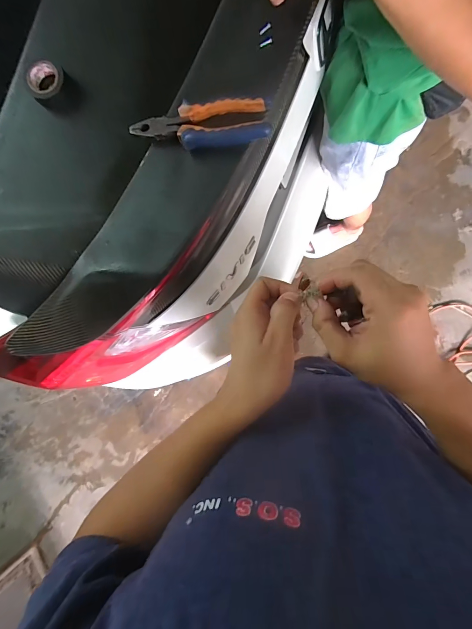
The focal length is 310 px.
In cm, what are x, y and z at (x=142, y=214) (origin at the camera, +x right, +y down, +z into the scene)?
(-12.3, -13.2, 40.8)

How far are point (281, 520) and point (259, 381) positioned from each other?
10.7cm

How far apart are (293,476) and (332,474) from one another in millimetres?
30

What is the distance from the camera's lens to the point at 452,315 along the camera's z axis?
1302mm

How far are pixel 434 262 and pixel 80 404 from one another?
1767mm

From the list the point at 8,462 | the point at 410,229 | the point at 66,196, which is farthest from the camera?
the point at 8,462

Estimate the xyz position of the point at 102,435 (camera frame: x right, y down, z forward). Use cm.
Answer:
(-63.4, 57.4, 146.8)

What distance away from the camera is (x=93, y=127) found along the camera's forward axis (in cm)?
45.2

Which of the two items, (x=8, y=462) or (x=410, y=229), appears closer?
(x=410, y=229)

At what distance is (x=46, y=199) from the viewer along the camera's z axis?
1.447 feet

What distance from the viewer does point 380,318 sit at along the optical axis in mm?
246

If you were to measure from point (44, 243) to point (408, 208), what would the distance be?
143.8cm

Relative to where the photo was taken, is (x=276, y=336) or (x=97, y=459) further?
(x=97, y=459)

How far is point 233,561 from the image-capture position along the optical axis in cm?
18.6

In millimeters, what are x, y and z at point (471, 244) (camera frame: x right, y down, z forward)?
(1016, -303, 1331)

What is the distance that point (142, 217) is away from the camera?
1.339 feet

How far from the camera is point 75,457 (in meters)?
1.481

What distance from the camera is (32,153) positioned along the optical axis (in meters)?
0.447

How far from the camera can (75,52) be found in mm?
454

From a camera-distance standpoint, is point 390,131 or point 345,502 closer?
point 345,502

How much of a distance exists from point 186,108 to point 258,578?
456mm

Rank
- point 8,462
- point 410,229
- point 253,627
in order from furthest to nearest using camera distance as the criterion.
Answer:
1. point 8,462
2. point 410,229
3. point 253,627

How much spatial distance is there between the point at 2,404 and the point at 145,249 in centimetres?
170.7
